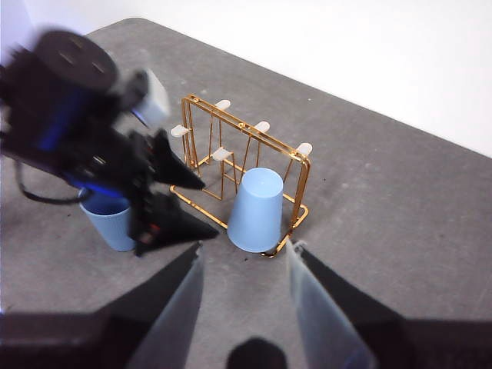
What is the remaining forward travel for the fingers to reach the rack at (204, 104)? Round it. 0.42 m
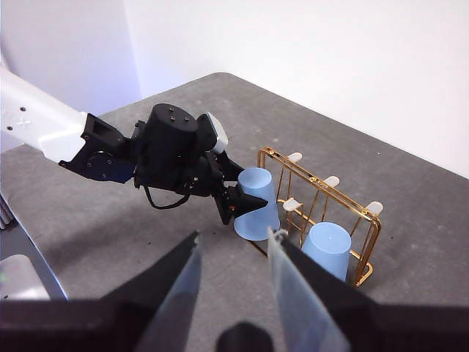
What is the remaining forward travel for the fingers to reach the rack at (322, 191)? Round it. 0.33 m
